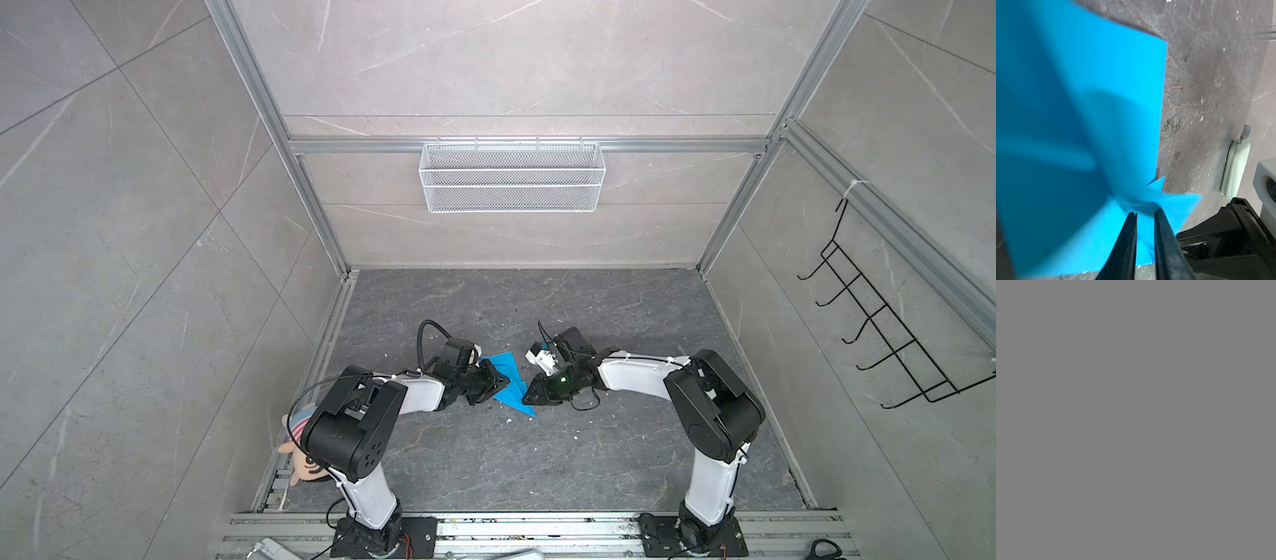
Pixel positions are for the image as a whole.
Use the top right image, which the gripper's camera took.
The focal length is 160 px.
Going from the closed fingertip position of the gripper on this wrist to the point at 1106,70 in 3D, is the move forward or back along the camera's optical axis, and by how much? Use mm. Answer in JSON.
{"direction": "back", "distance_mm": 21}

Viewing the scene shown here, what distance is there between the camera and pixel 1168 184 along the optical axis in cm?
17.0

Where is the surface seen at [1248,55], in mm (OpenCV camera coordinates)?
(238, -168, 309)

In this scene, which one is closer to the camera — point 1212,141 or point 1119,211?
point 1119,211

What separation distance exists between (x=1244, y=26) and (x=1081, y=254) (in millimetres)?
347

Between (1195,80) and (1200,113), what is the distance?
0.04 meters

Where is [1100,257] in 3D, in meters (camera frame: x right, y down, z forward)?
(-0.023, 0.073, 0.109)

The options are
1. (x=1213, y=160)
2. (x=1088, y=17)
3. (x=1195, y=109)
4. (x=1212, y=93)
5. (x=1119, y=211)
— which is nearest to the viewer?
(x=1088, y=17)

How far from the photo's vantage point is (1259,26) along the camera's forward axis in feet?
1.07

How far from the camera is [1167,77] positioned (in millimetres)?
115

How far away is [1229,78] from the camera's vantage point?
246mm

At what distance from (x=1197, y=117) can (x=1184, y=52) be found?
8.0cm

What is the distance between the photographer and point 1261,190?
11.4 centimetres

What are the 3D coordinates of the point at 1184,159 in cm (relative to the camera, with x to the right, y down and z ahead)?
(5.8, 2.1, 18.5)

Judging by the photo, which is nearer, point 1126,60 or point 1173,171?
point 1126,60

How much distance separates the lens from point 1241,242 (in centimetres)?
14.1

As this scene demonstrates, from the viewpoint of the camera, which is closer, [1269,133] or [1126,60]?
[1126,60]

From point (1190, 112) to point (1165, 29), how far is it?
84 mm

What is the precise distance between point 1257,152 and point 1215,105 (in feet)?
1.73

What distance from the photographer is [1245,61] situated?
30.5cm

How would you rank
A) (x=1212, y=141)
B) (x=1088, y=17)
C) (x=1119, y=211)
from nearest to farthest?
(x=1088, y=17) → (x=1119, y=211) → (x=1212, y=141)

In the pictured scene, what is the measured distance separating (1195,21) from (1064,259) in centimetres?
17.9

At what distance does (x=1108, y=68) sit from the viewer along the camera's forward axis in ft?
0.25

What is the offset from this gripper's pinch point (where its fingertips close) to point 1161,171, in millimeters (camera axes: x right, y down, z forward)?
(19, -19, 53)

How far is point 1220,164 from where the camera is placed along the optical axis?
0.39m

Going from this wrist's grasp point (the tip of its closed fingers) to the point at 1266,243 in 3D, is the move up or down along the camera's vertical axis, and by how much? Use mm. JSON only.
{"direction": "down", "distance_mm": 35}

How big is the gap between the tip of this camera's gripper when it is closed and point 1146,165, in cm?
4.0
